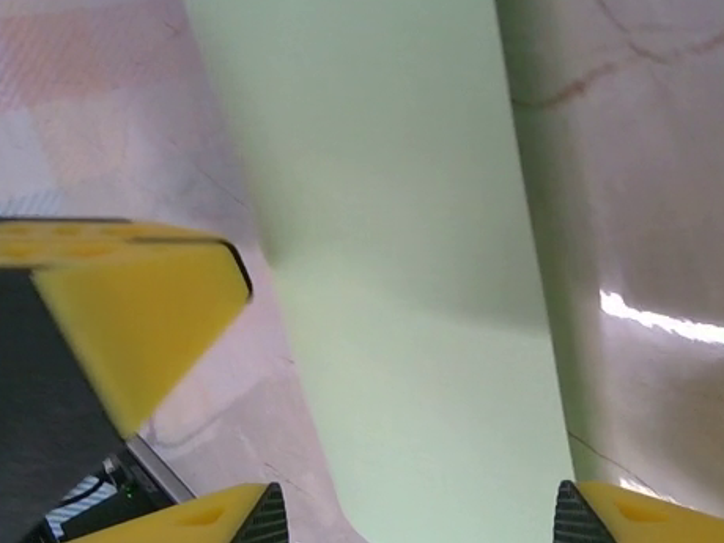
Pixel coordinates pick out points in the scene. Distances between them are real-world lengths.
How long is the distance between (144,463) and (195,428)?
0.588 feet

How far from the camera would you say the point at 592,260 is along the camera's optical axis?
3.55 inches

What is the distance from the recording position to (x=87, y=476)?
4.72 inches

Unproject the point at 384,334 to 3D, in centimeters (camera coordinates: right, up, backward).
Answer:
(0.6, -1.5, -14.5)

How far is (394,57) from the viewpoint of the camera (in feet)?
0.357

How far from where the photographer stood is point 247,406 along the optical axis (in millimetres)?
243

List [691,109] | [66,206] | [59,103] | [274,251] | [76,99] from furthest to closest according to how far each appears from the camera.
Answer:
1. [66,206]
2. [59,103]
3. [76,99]
4. [274,251]
5. [691,109]

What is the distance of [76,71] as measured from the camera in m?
0.257

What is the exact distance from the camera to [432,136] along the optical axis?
0.108 meters

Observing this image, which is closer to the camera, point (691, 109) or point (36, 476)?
point (691, 109)

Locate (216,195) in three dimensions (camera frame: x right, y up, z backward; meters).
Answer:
(-0.044, 0.023, -0.192)

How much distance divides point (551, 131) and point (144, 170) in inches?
7.21

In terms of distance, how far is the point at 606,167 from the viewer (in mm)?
83

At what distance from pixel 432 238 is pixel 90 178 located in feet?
0.769

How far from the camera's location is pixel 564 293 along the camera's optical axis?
0.097 m

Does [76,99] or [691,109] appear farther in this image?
[76,99]
